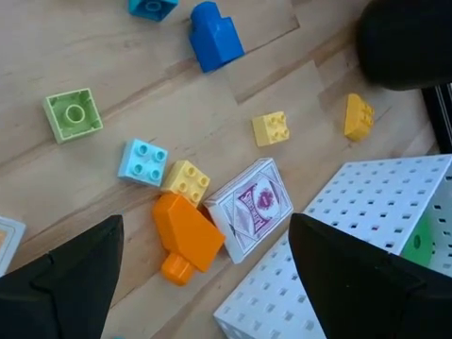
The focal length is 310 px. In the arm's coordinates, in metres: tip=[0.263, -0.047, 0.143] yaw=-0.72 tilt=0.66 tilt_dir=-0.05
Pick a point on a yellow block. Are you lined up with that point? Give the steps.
Yellow block: pixel (185, 182)
Where the gripper would land if lowered straight down: (91, 204)
Error right in the picture ≈ 0.074 m
Error up in the picture ≈ 0.017 m
Picture right, in the arm's axes = (cos(yaw), sin(yaw)) = (cos(-0.72), sin(-0.72)) = (0.752, -0.659)
Picture up, in the arm's axes = (-sin(yaw), cos(yaw)) = (0.659, 0.752)
Move = error right × picture right + error up × picture up = 0.074 × (0.752, -0.659) + 0.017 × (0.659, 0.752) = (0.067, -0.036) m
Target = tip + move = (0.263, -0.047) + (0.067, -0.036) = (0.330, -0.083) m
Length of the move = √(0.067² + (-0.036)²) = 0.076 m
Lined up (within 0.02 m)? 0.076 ≥ 0.02, so no
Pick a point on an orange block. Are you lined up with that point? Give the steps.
Orange block: pixel (192, 237)
Where the gripper would land if lowered straight down: (91, 204)
Error right in the picture ≈ 0.075 m
Error up in the picture ≈ -0.028 m
Picture right, in the arm's axes = (cos(yaw), sin(yaw)) = (cos(-0.72), sin(-0.72)) = (0.752, -0.659)
Picture up, in the arm's axes = (-sin(yaw), cos(yaw)) = (0.659, 0.752)
Move = error right × picture right + error up × picture up = 0.075 × (0.752, -0.659) + (-0.028) × (0.659, 0.752) = (0.038, -0.070) m
Target = tip + move = (0.263, -0.047) + (0.038, -0.070) = (0.301, -0.117) m
Length of the move = √(0.038² + (-0.070)²) = 0.080 m
Lined up (within 0.02 m)? 0.080 ≥ 0.02, so no
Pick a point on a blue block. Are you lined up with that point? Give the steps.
Blue block: pixel (214, 38)
Where the gripper would land if lowered straight down: (91, 204)
Error right in the picture ≈ 0.101 m
Error up in the picture ≈ 0.147 m
Picture right, in the arm's axes = (cos(yaw), sin(yaw)) = (cos(-0.72), sin(-0.72)) = (0.752, -0.659)
Picture up, in the arm's axes = (-sin(yaw), cos(yaw)) = (0.659, 0.752)
Move = error right × picture right + error up × picture up = 0.101 × (0.752, -0.659) + 0.147 × (0.659, 0.752) = (0.173, 0.044) m
Target = tip + move = (0.263, -0.047) + (0.173, 0.044) = (0.436, -0.003) m
Length of the move = √(0.173² + 0.044²) = 0.179 m
Lined up (within 0.02 m)? 0.179 ≥ 0.02, so no
